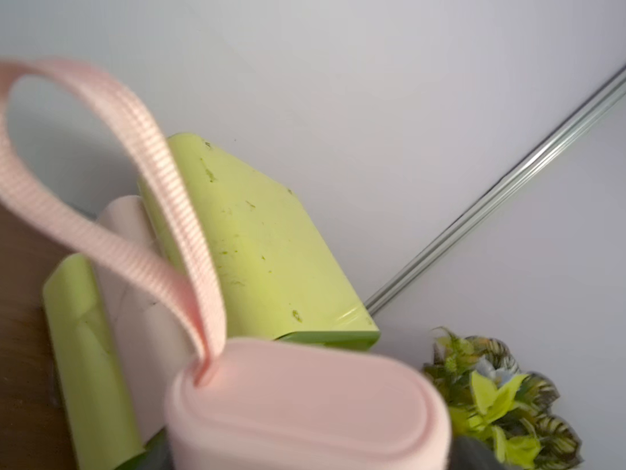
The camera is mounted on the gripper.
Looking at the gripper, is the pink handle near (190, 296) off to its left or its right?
left

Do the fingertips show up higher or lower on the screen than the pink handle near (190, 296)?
lower

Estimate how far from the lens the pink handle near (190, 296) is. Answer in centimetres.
7.4

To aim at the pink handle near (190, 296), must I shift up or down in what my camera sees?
up

